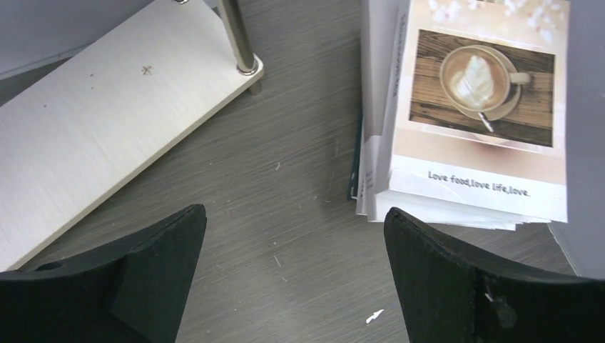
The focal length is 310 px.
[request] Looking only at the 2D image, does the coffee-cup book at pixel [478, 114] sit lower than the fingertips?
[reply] No.
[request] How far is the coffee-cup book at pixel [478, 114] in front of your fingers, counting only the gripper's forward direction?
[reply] 13.8 centimeters from the fingertips.
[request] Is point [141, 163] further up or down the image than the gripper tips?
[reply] Point [141, 163] is further up in the image.
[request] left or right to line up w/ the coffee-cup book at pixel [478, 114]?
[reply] The answer is right.
